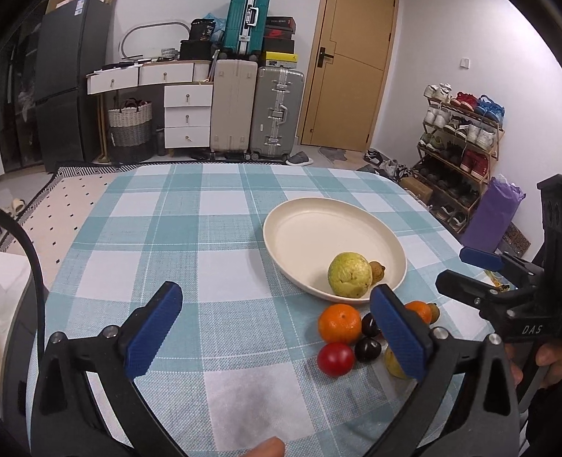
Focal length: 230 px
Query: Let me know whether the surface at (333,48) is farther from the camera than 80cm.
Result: Yes.
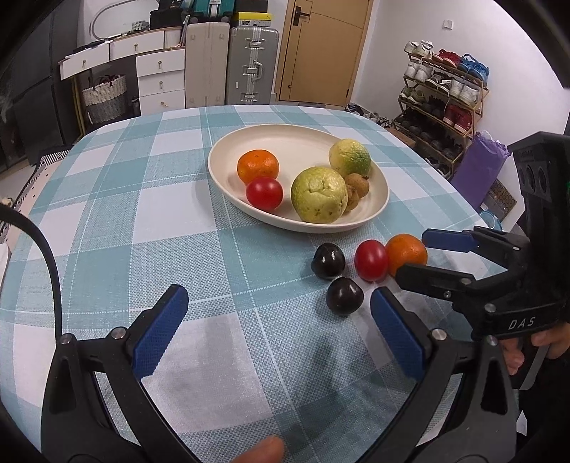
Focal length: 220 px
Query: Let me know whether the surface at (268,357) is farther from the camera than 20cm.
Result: No.
